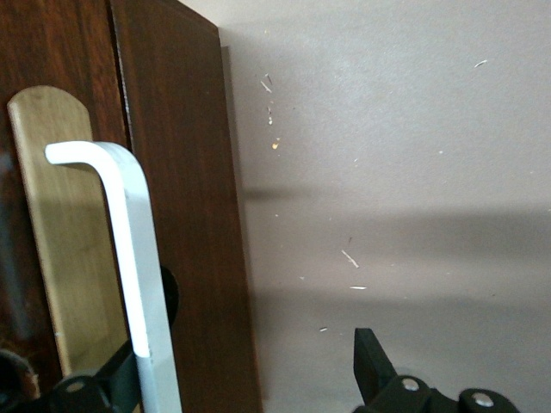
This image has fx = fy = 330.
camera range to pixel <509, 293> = 21.5 centimetres.
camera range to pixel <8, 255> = 11.4 centimetres.
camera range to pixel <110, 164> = 11.9 centimetres.
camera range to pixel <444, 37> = 20.4 centimetres.
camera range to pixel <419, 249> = 23.0 centimetres.
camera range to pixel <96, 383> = 11.0 centimetres.
